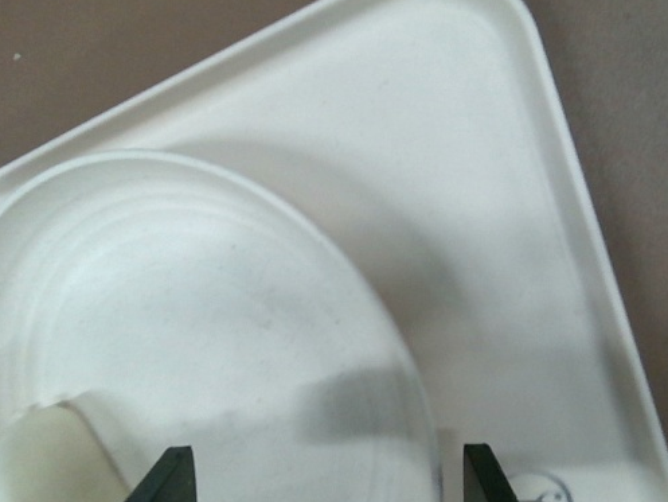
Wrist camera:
Input: By how much does the camera's distance to pixel [303, 386] exceed its distance to pixel [467, 182]?
Output: 0.026 metres
Input: how far is it pixel [289, 3] to pixel [303, 386]
Output: 0.125 metres
Input: What's the depth to pixel [276, 55]?
Output: 0.169 metres
Input: Compare the depth of pixel [424, 417] and pixel [643, 116]; which is closer to the camera?
Output: pixel [643, 116]
Input: How far back from the lens is pixel [425, 211]?
Output: 0.154 metres
Input: Report the depth value at pixel [289, 3].
Output: 0.169 metres
